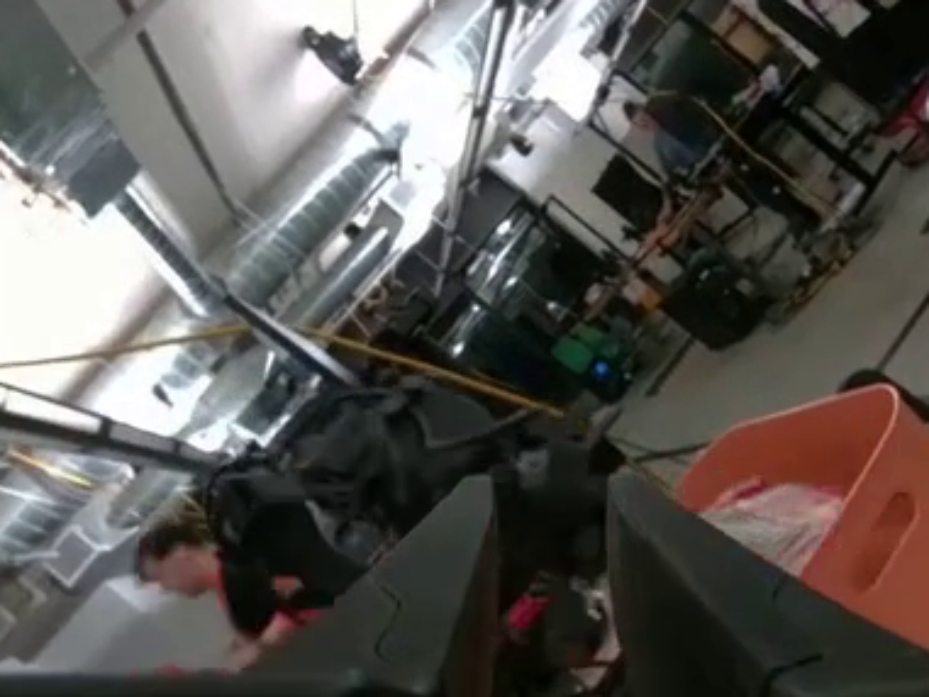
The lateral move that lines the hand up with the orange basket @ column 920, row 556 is 222 mm to the right.
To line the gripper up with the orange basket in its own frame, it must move 184 mm down.
